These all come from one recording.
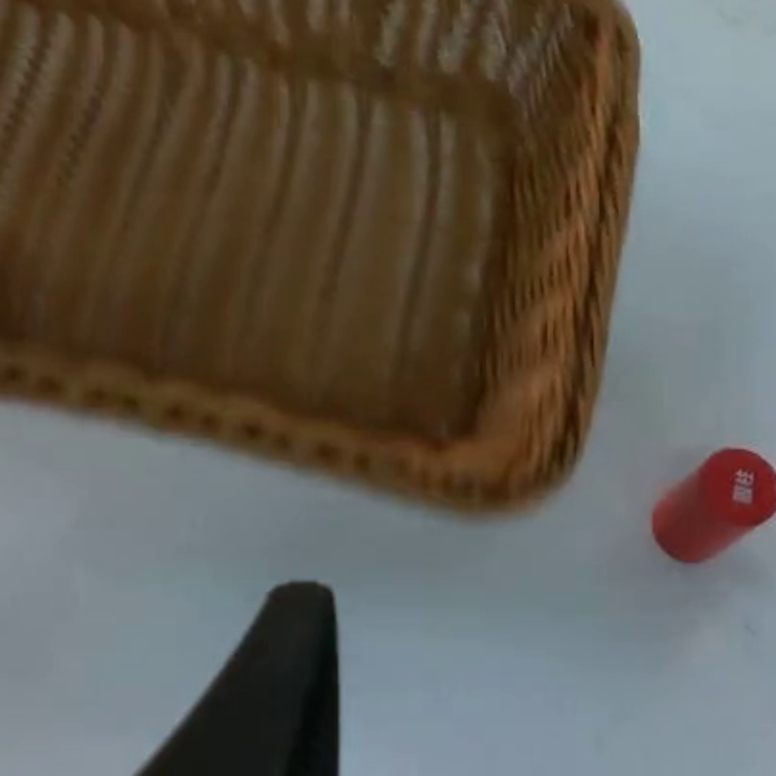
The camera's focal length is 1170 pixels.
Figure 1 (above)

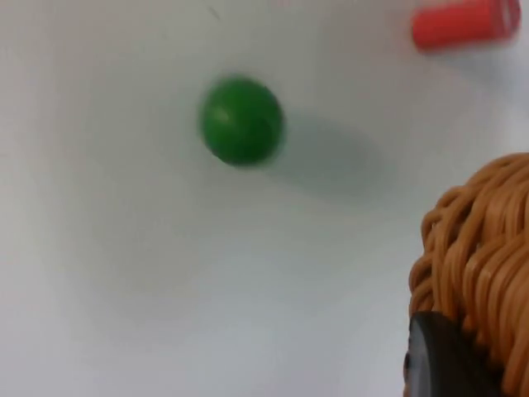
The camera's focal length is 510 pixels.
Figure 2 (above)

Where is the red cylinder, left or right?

right

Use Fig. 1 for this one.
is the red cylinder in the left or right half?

right

